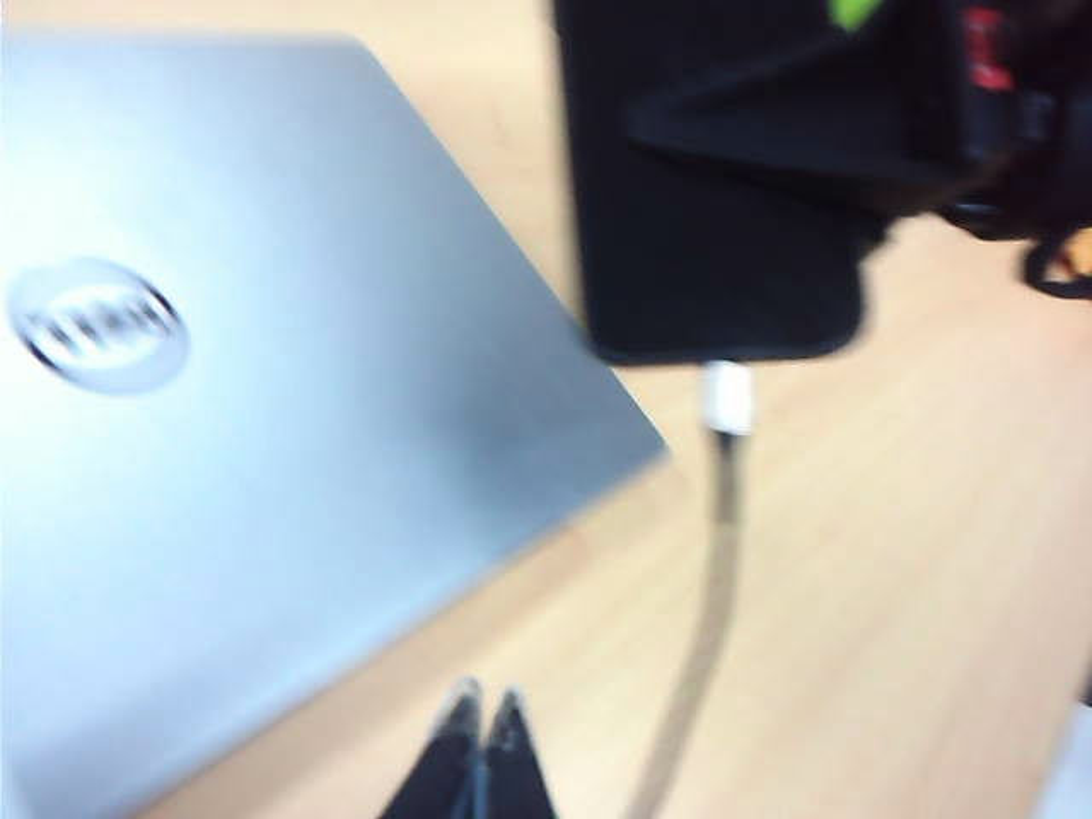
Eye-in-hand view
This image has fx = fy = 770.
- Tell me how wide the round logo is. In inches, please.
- 1.9 inches
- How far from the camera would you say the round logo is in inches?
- 8.6 inches
